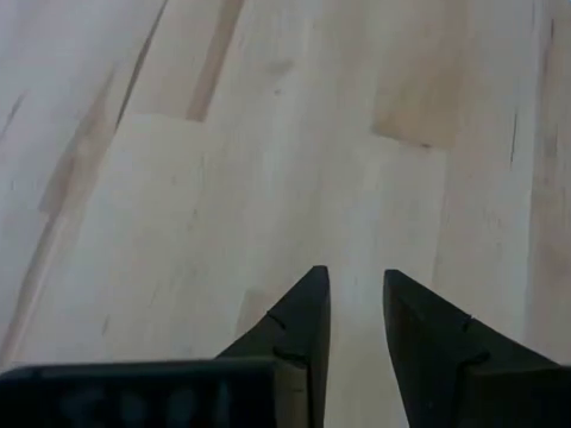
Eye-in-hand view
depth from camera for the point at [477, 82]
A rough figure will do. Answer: 8 inches
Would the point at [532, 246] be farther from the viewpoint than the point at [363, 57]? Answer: no
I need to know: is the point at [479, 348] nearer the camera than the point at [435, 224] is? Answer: yes
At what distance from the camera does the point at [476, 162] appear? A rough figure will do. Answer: 8 inches
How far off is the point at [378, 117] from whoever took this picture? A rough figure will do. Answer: 8 inches
